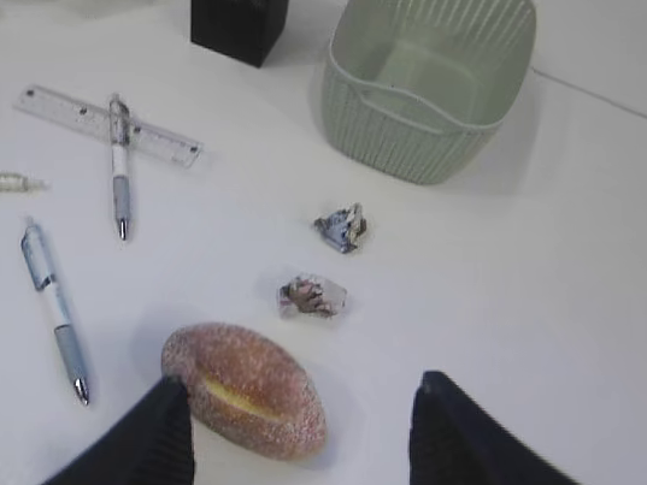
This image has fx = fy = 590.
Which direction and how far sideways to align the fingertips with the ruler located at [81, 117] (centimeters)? 17.0 to the left
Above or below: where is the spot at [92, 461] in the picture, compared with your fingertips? Below.
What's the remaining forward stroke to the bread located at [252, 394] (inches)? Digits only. 6.9
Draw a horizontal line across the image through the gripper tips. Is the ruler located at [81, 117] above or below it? Above.
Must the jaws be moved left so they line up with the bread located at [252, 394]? Yep.
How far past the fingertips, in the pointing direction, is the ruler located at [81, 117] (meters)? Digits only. 0.401
